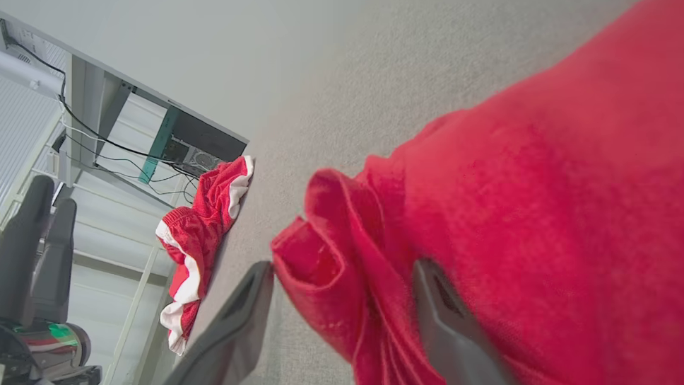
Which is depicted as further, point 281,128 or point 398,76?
point 281,128

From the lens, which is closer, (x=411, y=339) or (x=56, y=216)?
(x=411, y=339)

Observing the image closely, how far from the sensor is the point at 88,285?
2036 mm

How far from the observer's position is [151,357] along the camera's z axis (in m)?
2.09

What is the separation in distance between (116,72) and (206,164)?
0.58 m

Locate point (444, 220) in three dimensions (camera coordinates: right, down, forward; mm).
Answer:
(29, 8, 99)

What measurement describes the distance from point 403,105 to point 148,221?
2.39m

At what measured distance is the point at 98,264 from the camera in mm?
2094

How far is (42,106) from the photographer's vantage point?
1.97 meters

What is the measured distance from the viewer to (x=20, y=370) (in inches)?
5.60

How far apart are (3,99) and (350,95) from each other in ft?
8.19

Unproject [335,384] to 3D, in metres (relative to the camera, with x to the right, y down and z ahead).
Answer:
(-0.003, 0.089, 0.151)

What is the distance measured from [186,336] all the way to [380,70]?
0.37m

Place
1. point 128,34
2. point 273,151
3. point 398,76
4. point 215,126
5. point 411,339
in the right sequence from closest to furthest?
point 411,339 → point 398,76 → point 273,151 → point 128,34 → point 215,126

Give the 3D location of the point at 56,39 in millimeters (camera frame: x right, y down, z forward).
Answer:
(-652, -349, 820)

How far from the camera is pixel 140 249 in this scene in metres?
2.25

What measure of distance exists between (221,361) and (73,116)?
1.33 m

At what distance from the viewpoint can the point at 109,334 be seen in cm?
201.5

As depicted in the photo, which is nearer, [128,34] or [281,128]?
[281,128]

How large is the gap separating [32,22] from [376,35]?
35.76 inches

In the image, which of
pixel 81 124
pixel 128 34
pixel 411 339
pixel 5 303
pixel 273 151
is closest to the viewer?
pixel 411 339

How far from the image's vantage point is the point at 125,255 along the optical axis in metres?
2.19

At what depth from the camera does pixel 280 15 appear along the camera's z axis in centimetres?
72.2
